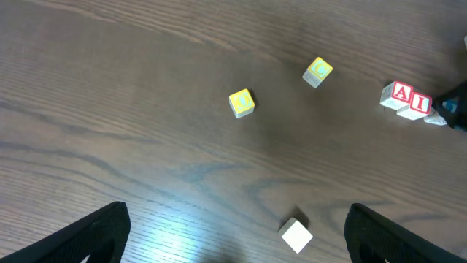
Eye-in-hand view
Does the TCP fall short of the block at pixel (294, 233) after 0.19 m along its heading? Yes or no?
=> No.
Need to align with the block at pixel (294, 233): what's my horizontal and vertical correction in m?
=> 0.078 m right, 0.186 m down.
